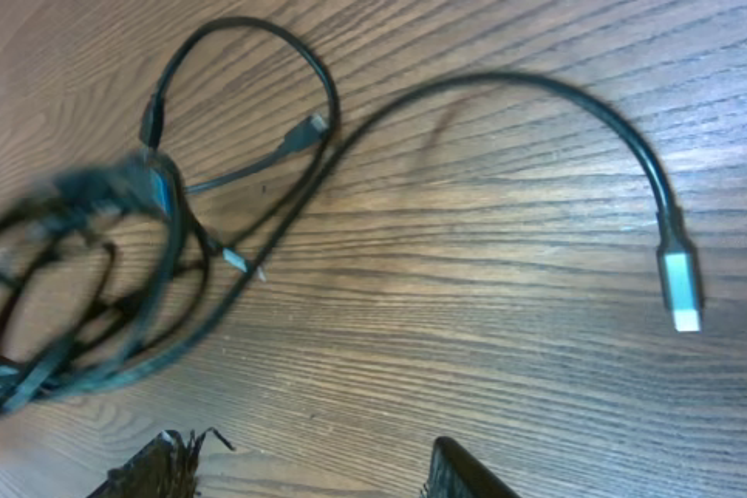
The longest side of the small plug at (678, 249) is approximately 1.6 in.
